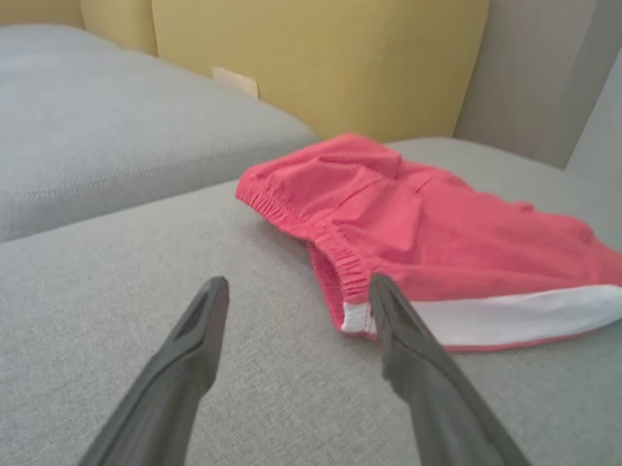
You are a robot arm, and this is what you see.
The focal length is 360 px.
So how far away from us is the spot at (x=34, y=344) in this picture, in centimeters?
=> 18.9 cm.
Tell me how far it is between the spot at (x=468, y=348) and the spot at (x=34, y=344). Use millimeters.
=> I'd say 246 mm.
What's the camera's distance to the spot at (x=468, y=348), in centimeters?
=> 21.0 cm from the camera.
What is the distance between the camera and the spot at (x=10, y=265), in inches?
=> I'd estimate 10.0 in.
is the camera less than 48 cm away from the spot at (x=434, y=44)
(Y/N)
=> N
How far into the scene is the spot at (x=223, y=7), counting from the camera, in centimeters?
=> The camera is 94.7 cm from the spot at (x=223, y=7).
